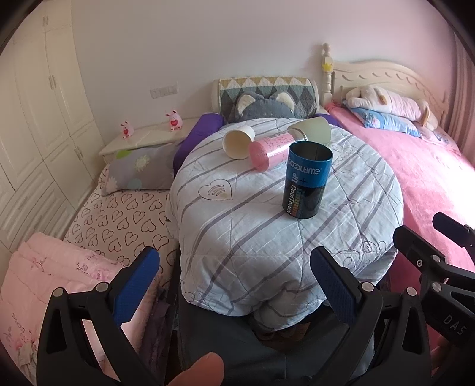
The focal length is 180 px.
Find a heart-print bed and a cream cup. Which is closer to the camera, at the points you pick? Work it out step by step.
Heart-print bed: pixel (119, 214), depth ≈ 95.3 cm
Cream cup: pixel (237, 142), depth ≈ 41.2 cm
Depths: 41.2 < 95.3
Closer: cream cup
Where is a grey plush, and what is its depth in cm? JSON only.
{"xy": [264, 107], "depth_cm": 99.8}
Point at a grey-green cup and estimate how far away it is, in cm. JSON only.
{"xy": [315, 130], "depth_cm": 40.5}
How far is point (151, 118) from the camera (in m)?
1.44
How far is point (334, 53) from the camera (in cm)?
90.2
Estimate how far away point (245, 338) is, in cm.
29.9
